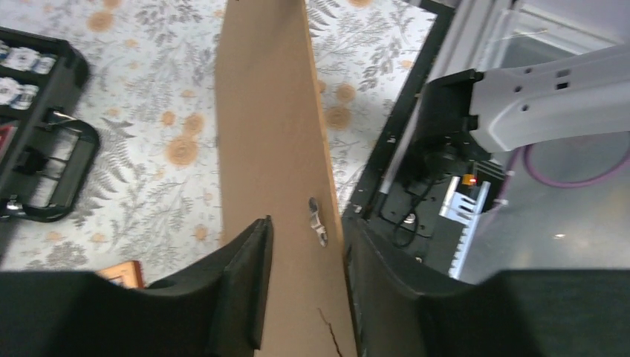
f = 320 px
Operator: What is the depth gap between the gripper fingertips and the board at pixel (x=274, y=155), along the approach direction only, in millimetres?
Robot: 70 millimetres
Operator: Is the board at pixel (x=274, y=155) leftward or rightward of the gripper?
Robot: Left
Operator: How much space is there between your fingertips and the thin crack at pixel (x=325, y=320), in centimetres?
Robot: 4.3 centimetres
